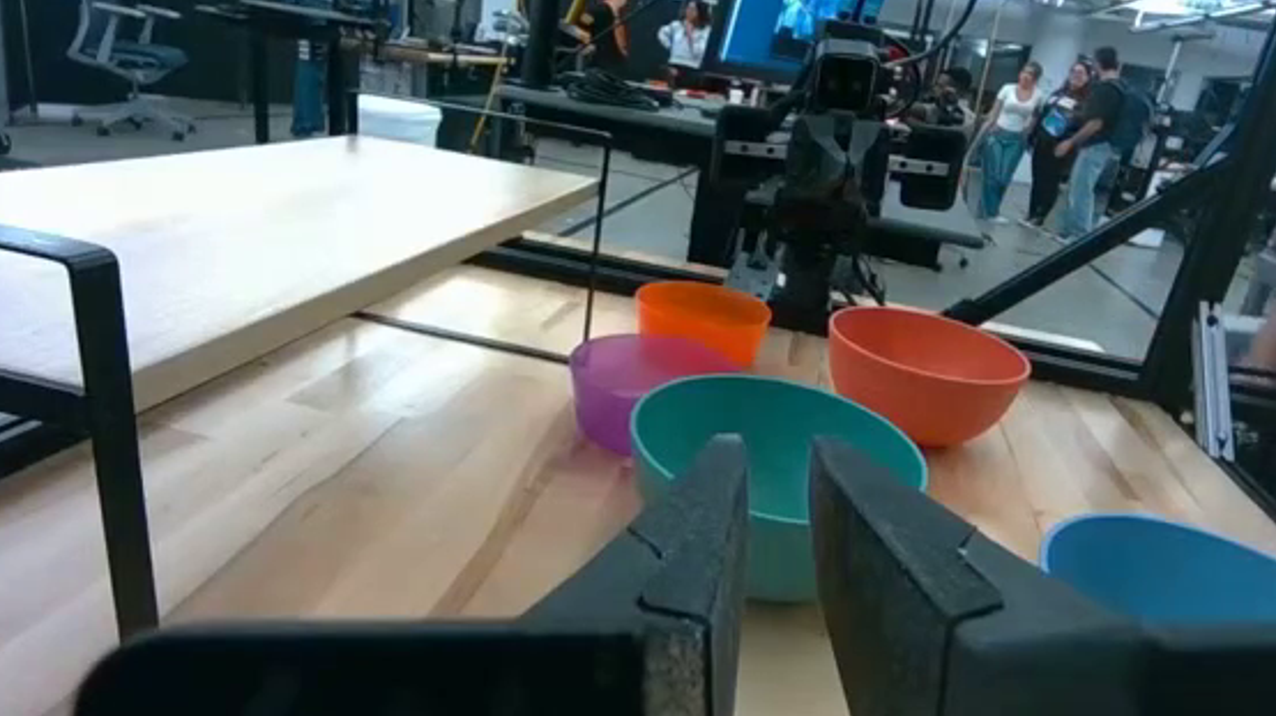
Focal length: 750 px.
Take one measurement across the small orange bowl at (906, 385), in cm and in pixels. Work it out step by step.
True size ≈ 14.8 cm
Edge pixels: (835, 316), (1001, 416)
Size in the image = √((1001 - 835)² + (416 - 316)²) = 194 px
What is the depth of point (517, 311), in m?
0.687
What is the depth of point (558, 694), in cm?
3.6
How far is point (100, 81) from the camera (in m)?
4.671
